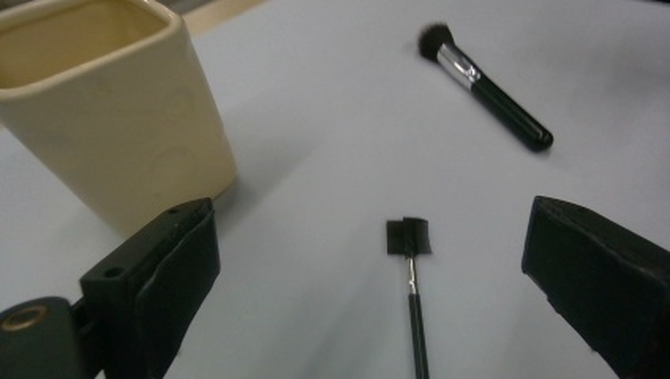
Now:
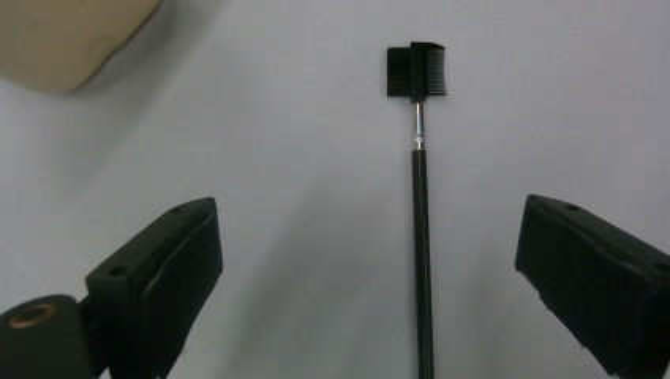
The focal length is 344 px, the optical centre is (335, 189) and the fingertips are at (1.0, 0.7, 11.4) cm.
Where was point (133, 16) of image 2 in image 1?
[209, 193]
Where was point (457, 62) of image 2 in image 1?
[439, 234]
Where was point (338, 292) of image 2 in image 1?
out of view
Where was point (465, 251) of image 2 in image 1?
out of view
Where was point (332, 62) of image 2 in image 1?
[346, 230]
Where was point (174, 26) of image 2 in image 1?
[235, 200]
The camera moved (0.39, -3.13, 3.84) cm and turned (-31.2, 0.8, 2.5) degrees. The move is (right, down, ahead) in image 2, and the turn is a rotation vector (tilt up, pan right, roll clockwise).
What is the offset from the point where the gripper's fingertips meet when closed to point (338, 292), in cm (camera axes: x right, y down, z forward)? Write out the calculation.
Match in image 1: out of view, so can't triangulate
Depth by eye ≈ 14.1 cm
Right of the camera = (x - centre x) * depth / focal length = (338 - 335) * 14.1 / 344 = 0.1 cm
Down from the camera = (y - centre y) * depth / focal length = (292 - 189) * 14.1 / 344 = 4.2 cm
From the fingertips = (right, down, depth) - fingertips = (0.1, 4.2, 14.1) - (1.0, 0.7, 11.4) = (-0.9, 3.5, 2.7) cm
Between the fingers? no
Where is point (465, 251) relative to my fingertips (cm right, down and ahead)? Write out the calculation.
Match in image 1: out of view, so can't triangulate
Depth by eye ≈ 14.2 cm
Right of the camera = (x - centre x) * depth / focal length = (465 - 335) * 14.2 / 344 = 5.4 cm
Down from the camera = (y - centre y) * depth / focal length = (251 - 189) * 14.2 / 344 = 2.6 cm
From the fingertips = (right, down, depth) - fingertips = (5.4, 2.6, 14.2) - (1.0, 0.7, 11.4) = (4.4, 1.9, 2.8) cm
Between the fingers? no
